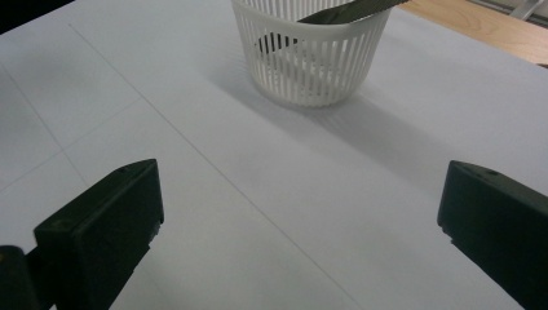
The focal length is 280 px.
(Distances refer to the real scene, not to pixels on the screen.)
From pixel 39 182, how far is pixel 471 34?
0.50 meters

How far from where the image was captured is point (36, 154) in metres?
0.27

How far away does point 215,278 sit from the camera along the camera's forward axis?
203mm

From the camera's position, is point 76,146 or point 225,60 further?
point 225,60

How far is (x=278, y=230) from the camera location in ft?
0.71

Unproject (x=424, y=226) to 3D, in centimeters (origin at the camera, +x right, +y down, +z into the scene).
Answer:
(11.4, 5.4, 21.1)

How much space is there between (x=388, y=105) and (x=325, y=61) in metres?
0.09

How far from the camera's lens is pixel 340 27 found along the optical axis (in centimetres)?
19.1

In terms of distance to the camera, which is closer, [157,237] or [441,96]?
[157,237]

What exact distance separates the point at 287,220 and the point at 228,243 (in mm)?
49

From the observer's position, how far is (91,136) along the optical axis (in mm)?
278

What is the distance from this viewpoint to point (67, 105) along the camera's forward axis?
0.992 feet

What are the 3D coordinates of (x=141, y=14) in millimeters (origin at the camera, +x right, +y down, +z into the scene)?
(-180, -191, 381)

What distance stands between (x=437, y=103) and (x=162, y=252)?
277mm

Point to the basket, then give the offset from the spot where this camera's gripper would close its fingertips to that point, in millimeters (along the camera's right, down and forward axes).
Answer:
(310,56), offset (20, -82, 104)

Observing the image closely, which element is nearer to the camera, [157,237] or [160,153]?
[157,237]

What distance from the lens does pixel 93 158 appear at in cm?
26.5

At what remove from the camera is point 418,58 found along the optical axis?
30.1 cm
